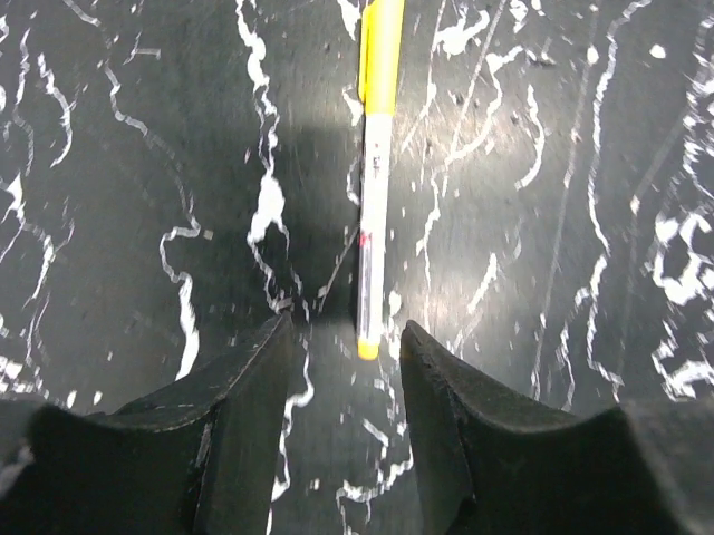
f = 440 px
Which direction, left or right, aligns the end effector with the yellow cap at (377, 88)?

right

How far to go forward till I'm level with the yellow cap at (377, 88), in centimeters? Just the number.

7.6

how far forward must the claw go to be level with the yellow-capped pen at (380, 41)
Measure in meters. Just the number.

0.085

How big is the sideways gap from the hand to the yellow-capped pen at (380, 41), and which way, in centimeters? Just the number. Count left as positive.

-1.3

